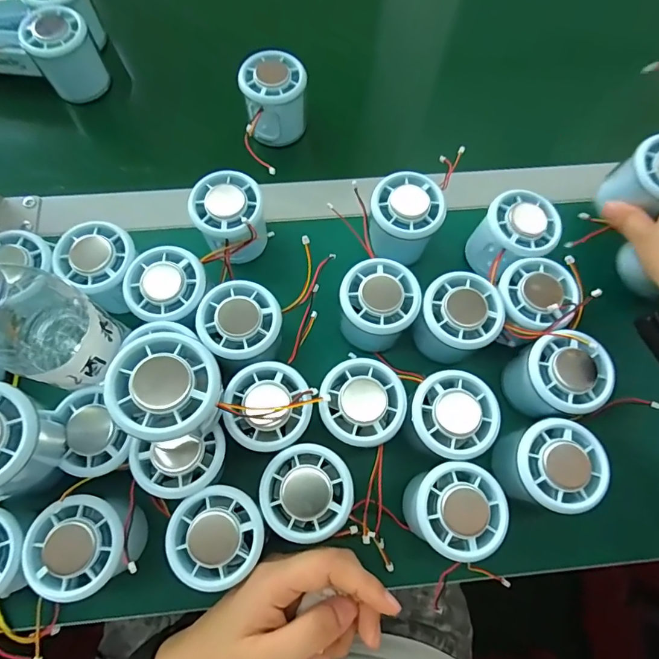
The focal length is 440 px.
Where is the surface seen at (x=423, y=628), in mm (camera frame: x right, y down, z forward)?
(90, 287, 424)

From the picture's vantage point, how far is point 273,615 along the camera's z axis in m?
0.250

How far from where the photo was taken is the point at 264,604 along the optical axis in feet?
0.816

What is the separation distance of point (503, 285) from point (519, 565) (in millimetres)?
201

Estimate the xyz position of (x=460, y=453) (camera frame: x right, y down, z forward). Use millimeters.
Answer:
(84, 79, 282)

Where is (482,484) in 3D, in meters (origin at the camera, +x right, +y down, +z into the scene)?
(0.098, 0.100, 0.284)

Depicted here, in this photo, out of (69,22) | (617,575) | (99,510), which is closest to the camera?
(99,510)

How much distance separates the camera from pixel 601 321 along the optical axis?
1.249ft

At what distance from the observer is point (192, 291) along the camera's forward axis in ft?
1.027

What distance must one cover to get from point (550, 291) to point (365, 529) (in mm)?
224

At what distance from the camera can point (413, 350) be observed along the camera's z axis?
36.1 centimetres

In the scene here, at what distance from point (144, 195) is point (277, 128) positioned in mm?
154

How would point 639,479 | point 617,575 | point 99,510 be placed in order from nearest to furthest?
point 99,510, point 639,479, point 617,575

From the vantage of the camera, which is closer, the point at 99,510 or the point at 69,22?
the point at 99,510

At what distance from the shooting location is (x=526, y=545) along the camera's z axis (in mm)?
320

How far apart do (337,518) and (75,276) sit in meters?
0.246

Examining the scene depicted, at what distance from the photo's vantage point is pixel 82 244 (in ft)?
1.050

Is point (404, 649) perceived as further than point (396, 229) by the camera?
Yes

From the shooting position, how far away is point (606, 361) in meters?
0.304

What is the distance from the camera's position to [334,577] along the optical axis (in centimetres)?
24.9

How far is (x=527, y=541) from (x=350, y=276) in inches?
9.10

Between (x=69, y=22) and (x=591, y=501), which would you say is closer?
(x=591, y=501)

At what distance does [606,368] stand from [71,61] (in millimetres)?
517
